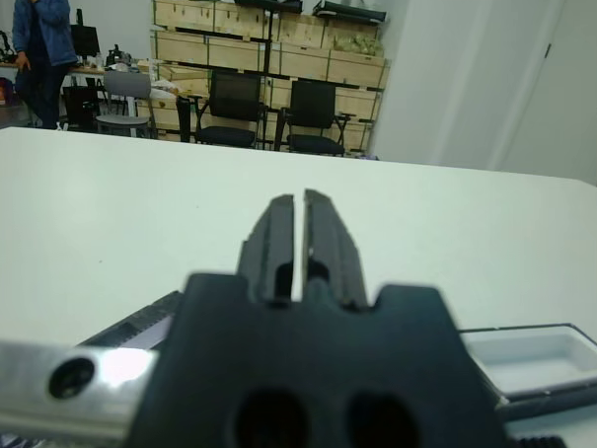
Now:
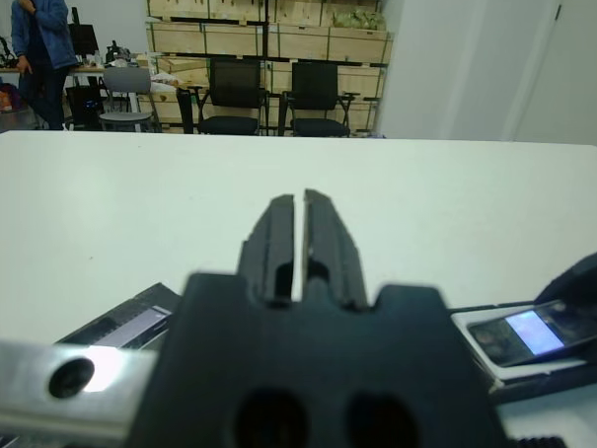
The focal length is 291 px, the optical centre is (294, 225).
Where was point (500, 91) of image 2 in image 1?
[489, 122]
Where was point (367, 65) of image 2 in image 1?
[364, 88]
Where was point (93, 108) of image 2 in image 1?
[89, 108]
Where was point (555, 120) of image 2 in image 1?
[540, 153]
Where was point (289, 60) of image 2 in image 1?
[289, 78]
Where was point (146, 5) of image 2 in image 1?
[152, 13]
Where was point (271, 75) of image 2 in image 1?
[271, 91]
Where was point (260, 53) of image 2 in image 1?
[261, 69]
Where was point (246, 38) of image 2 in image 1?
[248, 54]
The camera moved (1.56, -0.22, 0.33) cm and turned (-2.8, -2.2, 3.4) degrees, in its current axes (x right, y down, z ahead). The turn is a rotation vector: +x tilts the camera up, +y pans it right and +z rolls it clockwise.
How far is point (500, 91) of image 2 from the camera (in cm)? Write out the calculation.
Same point in image 1: (489, 122)
Lens distortion: small
Corrected for the turn = (489, 122) rotated by (2.8, 2.2, -3.4) degrees = (503, 90)
Disparity in x = 503 - 500 = 3 px, too small to triangulate
Estimated depth ~ 223.1 cm
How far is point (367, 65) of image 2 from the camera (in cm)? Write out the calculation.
Same point in image 1: (364, 88)
Lens distortion: small
Corrected for the turn = (364, 88) rotated by (2.8, 2.2, -3.4) degrees = (369, 64)
Disparity in x = 369 - 367 = 2 px, too small to triangulate
Estimated depth ~ 234.5 cm
